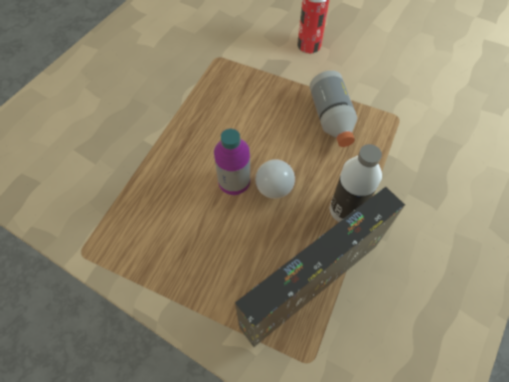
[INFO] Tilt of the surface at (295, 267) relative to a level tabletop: 0°
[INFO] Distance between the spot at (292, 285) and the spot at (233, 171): 23.3 cm
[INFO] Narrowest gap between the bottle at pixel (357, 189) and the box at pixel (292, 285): 1.7 cm
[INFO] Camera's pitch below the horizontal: 61°
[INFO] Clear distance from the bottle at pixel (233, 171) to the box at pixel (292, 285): 18.0 cm
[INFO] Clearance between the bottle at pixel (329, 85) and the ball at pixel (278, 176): 10.5 cm
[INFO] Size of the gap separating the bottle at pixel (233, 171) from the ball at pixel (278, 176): 1.1 cm
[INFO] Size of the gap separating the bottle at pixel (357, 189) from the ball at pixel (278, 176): 6.8 cm
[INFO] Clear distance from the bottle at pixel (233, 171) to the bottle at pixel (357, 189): 14.5 cm
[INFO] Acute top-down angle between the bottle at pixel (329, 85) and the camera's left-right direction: 80°
